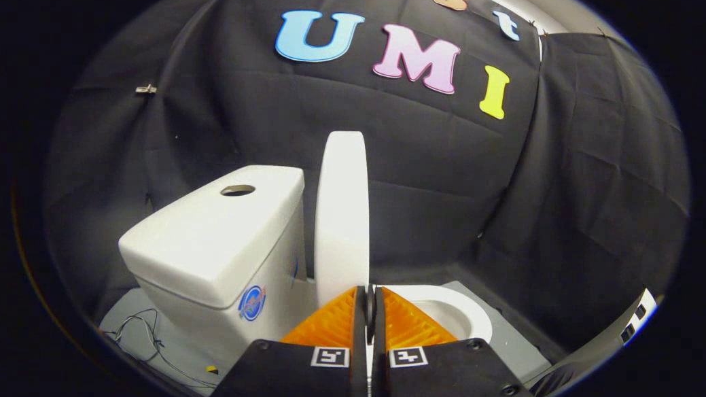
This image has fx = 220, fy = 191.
estimated depth of the surface at column 520, row 265 ... 93.4 centimeters
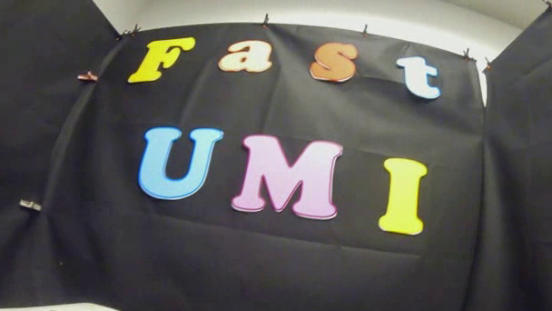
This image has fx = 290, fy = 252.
estimated depth of the surface at column 456, row 144 ... 100.3 centimeters
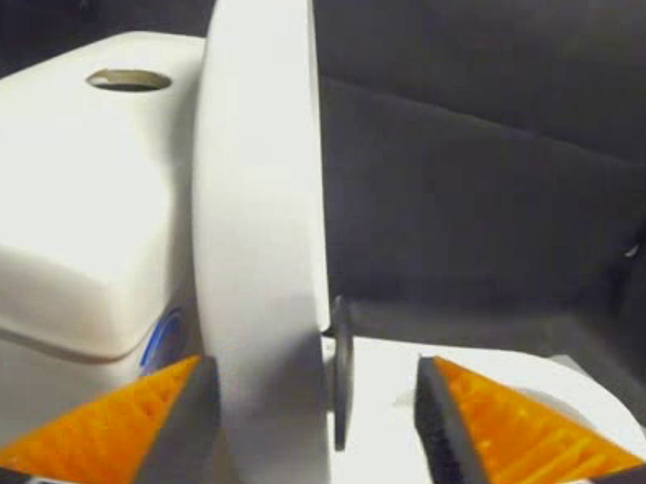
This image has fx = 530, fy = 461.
estimated depth of the surface at column 386, row 179 ... 99.6 centimeters
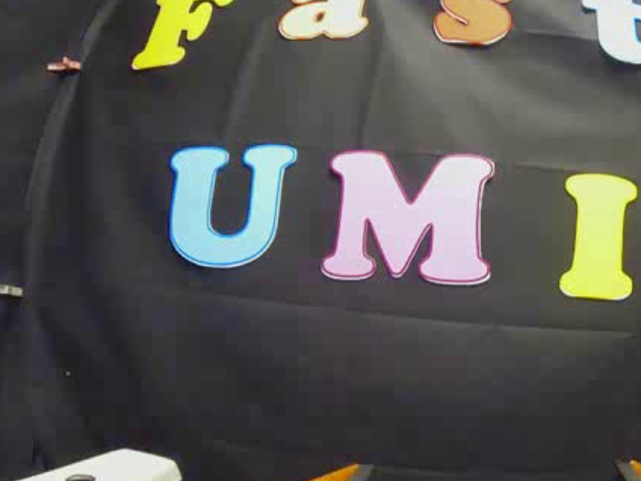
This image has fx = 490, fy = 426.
estimated depth of the surface at column 622, row 61 ... 89.0 centimeters
